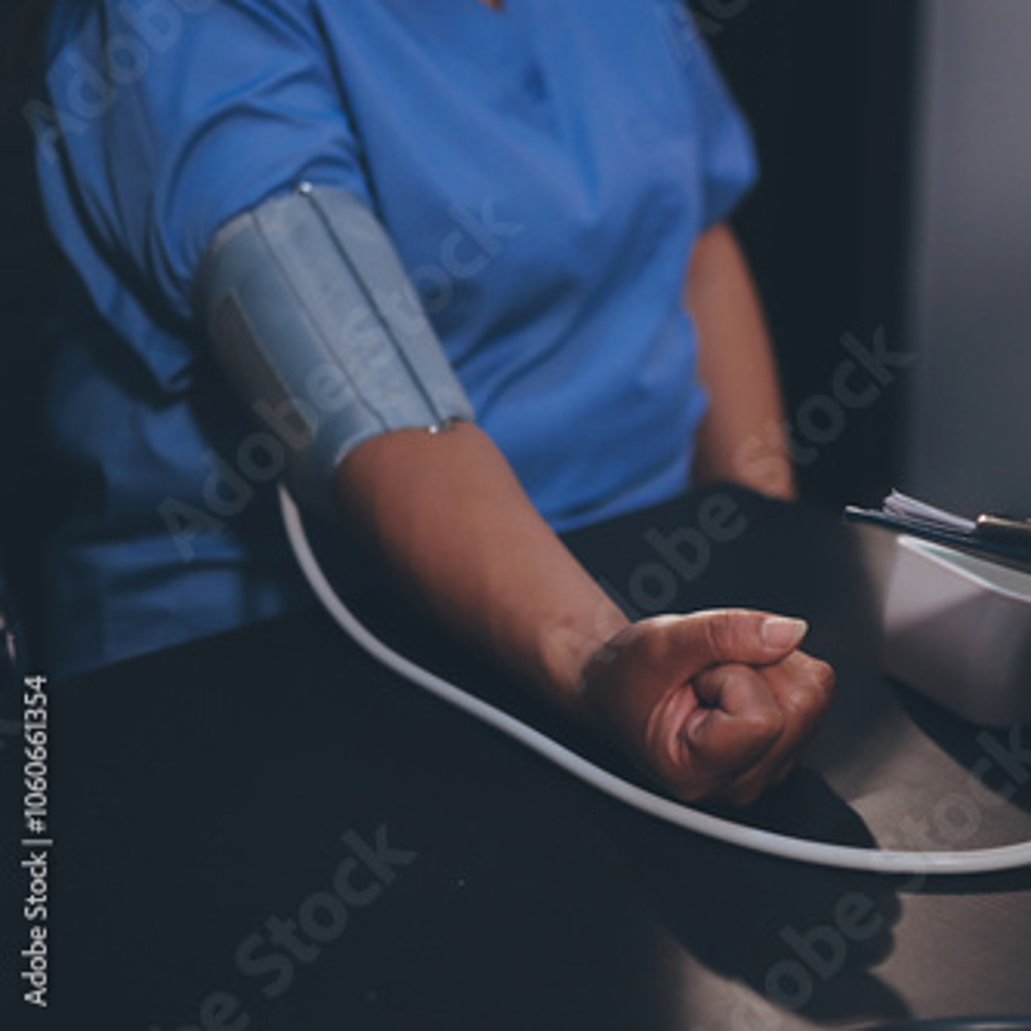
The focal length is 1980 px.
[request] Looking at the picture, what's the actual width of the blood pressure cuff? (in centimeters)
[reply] ~15.0 cm.
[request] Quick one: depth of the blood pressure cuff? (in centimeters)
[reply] ~114.2 cm.
